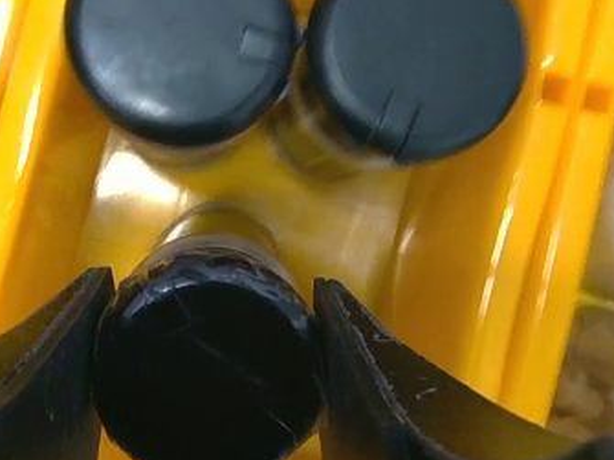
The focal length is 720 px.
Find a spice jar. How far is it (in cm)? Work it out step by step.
Location: (415, 65)
Endpoints: (307, 30), (508, 111)
Size in pixels = √((508 - 307)² + (111 - 30)²) = 217 px
True size ≈ 3.9 cm
Distance = focal length · true size / size in pixels = 720 · 3.9 / 217 = 12.9 cm
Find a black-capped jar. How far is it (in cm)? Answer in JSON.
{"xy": [182, 26], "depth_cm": 12.3}
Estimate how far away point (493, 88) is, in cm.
12.8
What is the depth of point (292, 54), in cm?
12.7
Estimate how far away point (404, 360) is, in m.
0.098
